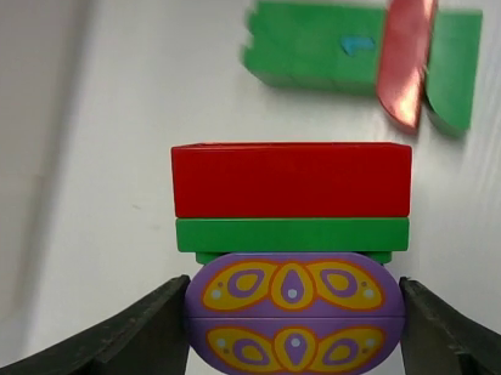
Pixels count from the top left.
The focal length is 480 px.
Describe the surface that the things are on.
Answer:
A plain, pale grey surface
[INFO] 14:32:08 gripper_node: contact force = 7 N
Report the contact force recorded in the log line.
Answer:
The contact force recorded is 7 N.
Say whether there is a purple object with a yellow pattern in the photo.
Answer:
Yes, there is a purple object with a yellow pattern.
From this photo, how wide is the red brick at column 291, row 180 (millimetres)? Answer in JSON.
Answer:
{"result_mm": 19}
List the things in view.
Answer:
Purple patterned oval object, red block, green pieces, shiny red piece, black gripper fingers
